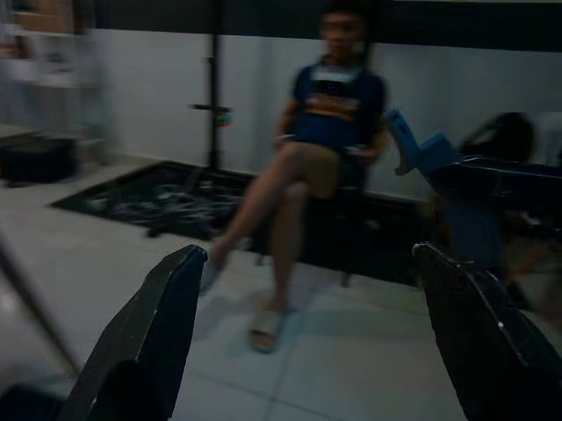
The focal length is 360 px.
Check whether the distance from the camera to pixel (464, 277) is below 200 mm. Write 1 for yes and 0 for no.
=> 1
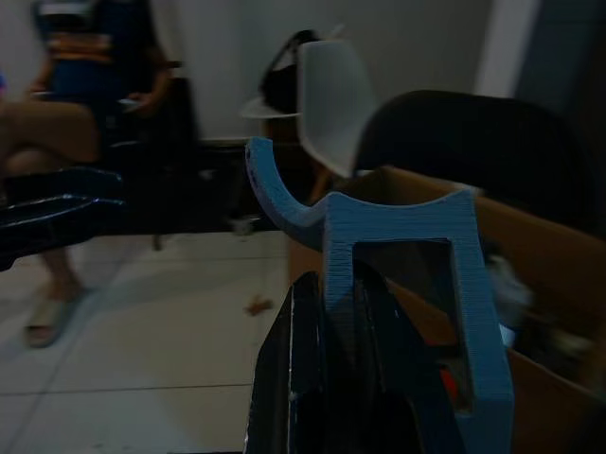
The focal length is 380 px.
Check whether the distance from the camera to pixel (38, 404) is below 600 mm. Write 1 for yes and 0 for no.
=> 0
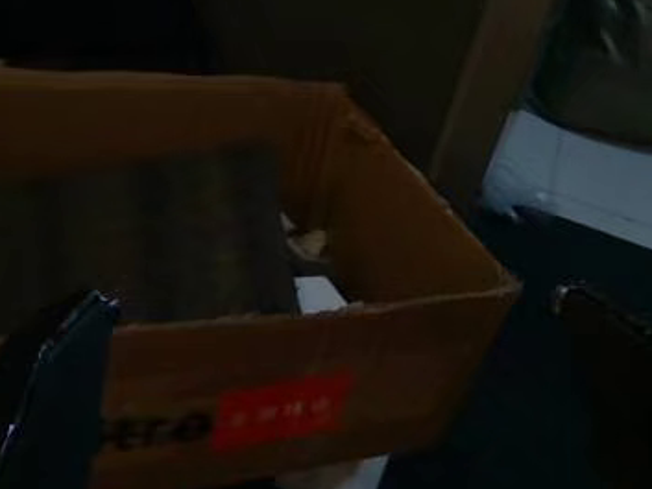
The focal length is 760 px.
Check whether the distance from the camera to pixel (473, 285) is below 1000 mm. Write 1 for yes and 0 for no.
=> 1
